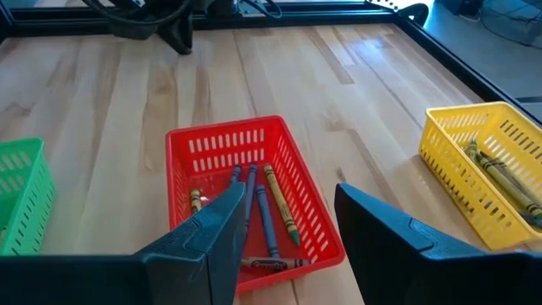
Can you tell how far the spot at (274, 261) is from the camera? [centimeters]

Approx. 22.8 centimeters

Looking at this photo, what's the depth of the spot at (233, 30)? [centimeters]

Approx. 52.8 centimeters

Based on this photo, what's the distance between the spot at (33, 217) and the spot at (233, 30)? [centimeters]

Approx. 43.2 centimeters

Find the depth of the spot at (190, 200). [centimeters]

Approx. 26.8 centimeters

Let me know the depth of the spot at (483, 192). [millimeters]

Approx. 246 millimeters

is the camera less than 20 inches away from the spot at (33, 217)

Yep

